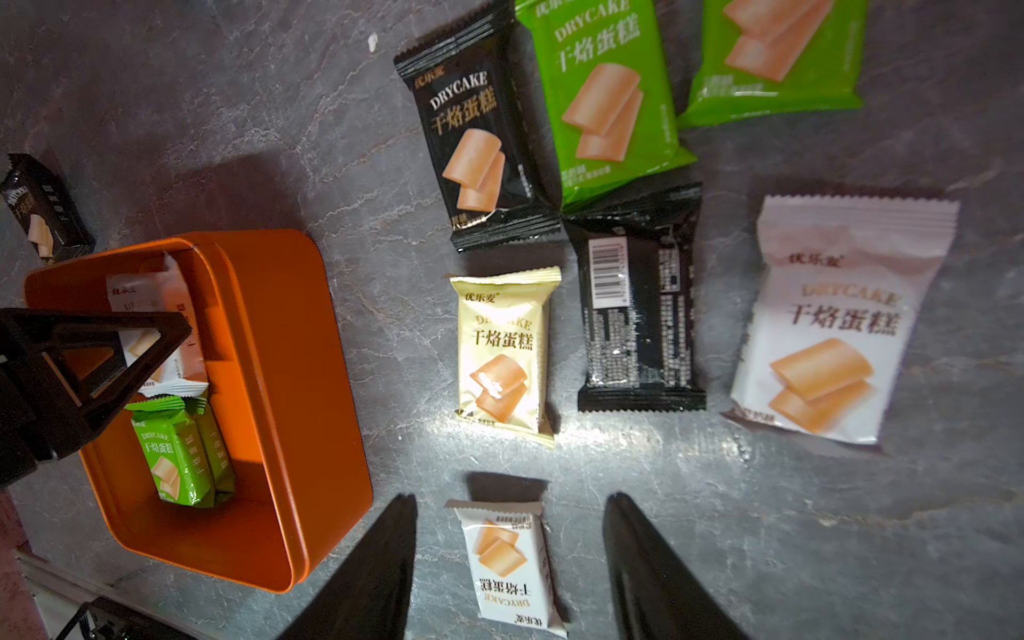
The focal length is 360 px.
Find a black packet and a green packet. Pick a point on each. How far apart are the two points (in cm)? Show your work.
Black packet: at (631, 238), depth ≈ 14.3 cm
Green packet: at (595, 41), depth ≈ 13.2 cm
Gap in the image plane ≈ 6.7 cm
Depth gap = 14.3 - 13.2 = 1.1 cm
Distance = √(gap in the image plane² + depth gap²) = √(6.7² + 1.1²) = 6.8 cm
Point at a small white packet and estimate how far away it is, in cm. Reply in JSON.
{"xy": [510, 569], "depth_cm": 19.8}
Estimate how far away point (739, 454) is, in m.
0.159
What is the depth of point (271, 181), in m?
0.215
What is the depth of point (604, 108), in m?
0.135
